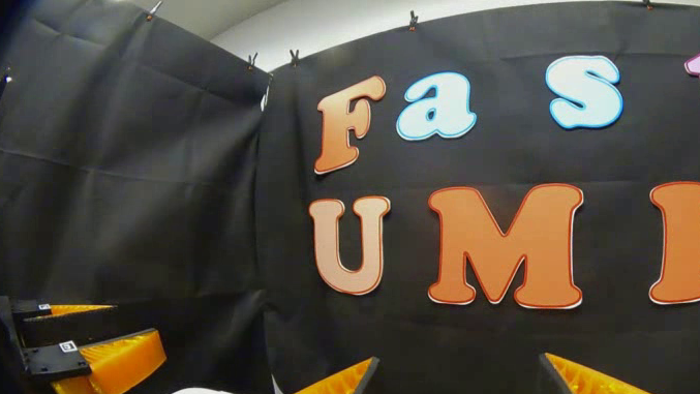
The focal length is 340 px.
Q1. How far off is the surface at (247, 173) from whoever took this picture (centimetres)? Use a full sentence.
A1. From the lens, the surface at (247, 173) is about 125.2 centimetres away.

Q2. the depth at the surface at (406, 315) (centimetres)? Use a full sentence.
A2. The surface at (406, 315) lies at roughly 78.4 centimetres from the camera.

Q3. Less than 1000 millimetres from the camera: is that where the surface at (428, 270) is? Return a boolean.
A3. true

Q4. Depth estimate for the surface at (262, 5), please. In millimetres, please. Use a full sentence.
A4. The camera is separated from the surface at (262, 5) by 1944 millimetres.

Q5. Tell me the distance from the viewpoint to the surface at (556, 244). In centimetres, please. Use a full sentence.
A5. The surface at (556, 244) is at a depth of 59.6 centimetres.

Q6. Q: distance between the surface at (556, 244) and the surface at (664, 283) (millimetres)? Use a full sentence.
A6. The distance of the surface at (556, 244) from the surface at (664, 283) is about 270 millimetres.

